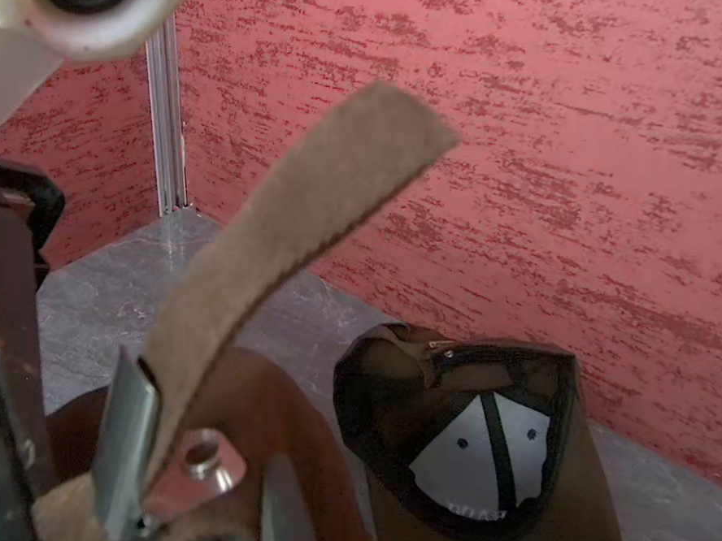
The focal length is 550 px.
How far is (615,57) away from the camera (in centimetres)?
45.5

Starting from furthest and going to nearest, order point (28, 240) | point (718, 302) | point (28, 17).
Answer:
point (718, 302)
point (28, 240)
point (28, 17)

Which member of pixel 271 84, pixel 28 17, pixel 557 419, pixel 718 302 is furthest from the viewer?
pixel 271 84

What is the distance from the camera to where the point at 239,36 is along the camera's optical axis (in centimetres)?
66.8

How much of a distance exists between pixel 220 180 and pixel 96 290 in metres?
0.244

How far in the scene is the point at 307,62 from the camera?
2.047 ft

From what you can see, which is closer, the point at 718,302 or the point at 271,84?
the point at 718,302

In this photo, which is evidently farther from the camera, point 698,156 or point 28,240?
point 698,156

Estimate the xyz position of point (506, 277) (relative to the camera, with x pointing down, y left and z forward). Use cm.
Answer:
(0.1, -14.0, 60.0)

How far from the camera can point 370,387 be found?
533 mm

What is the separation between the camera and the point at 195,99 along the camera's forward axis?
770 millimetres

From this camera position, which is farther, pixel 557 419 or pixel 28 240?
pixel 557 419

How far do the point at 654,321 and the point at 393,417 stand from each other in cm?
23.5

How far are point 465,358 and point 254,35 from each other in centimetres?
44.1

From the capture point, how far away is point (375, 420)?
1.712ft

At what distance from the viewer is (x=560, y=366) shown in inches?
18.07

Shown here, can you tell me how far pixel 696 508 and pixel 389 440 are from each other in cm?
25.1

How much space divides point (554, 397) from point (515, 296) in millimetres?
142

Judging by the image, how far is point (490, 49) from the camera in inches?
19.83

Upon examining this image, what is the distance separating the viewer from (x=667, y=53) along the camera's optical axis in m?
0.437

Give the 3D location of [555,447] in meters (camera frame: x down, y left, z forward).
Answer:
(0.114, -0.133, 0.451)

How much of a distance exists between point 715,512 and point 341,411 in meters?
0.308

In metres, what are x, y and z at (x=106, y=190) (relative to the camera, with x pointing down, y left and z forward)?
(-0.113, 0.390, 0.778)
